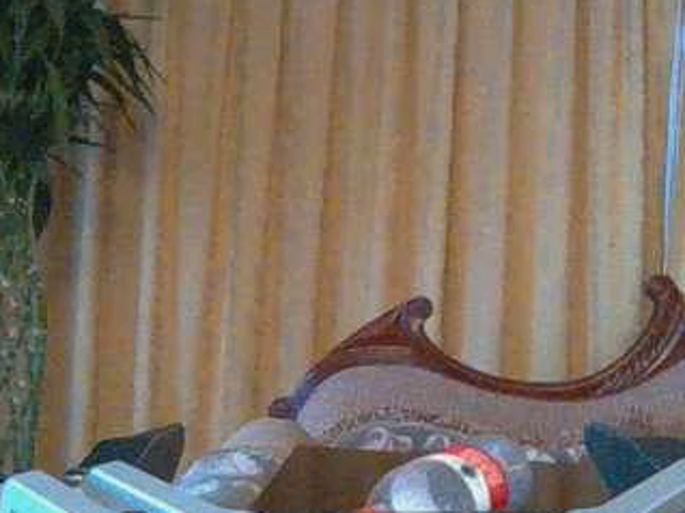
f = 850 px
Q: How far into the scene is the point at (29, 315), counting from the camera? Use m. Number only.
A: 2.063
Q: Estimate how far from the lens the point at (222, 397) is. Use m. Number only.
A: 2.589
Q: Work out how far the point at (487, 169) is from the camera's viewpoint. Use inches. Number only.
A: 98.2
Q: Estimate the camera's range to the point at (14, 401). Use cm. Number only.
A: 209.6
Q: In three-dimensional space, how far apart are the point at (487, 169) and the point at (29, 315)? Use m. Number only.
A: 1.328
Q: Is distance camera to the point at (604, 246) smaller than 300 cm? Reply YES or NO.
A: YES
